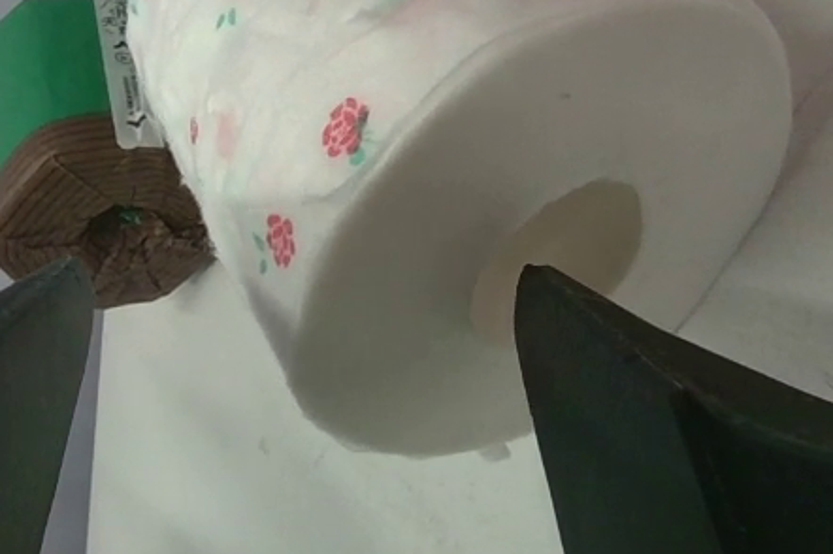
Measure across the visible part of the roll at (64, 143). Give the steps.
Real size ≈ 15.0 cm
Edges: (17, 7), (120, 304)
Size in pixels = √((120 - 17)² + (304 - 7)²) = 314 px
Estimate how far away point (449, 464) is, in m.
0.25
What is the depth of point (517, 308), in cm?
14.8
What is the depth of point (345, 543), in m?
0.29
